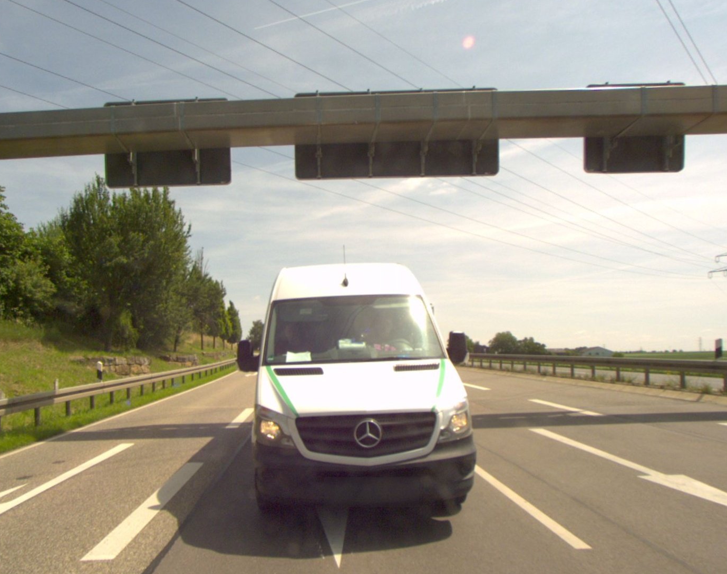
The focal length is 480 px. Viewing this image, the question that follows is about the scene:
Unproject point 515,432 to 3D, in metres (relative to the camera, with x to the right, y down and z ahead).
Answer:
(2.69, 2.66, 8.81)

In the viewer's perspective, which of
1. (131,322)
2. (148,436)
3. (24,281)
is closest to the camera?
(148,436)

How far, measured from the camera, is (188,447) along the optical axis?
7677 millimetres

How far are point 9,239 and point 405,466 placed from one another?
20.4 m

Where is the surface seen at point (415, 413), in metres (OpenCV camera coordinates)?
(0.39, 1.00, 3.76)

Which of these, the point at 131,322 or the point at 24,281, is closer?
the point at 24,281

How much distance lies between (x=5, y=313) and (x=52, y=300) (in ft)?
7.81

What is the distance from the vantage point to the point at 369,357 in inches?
214

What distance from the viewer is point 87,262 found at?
68.0 ft

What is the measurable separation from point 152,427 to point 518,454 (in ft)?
24.9

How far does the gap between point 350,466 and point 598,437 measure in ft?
21.1

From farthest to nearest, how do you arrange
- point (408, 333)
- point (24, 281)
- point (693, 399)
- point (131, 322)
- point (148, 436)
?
point (131, 322) > point (24, 281) > point (693, 399) > point (148, 436) > point (408, 333)

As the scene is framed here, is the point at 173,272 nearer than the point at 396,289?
No

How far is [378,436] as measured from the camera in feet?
11.5

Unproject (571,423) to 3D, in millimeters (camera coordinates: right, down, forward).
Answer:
(4032, 2722, 9745)

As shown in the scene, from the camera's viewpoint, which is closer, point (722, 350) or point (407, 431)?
point (407, 431)

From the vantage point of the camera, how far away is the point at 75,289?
23.0 meters

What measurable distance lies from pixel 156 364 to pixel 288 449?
2528 centimetres

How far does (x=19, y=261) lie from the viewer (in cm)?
1853

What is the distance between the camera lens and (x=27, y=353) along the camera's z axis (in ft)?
49.7

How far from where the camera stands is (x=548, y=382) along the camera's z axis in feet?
61.0

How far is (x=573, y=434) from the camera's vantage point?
8.53 m

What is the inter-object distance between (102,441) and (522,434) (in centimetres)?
782
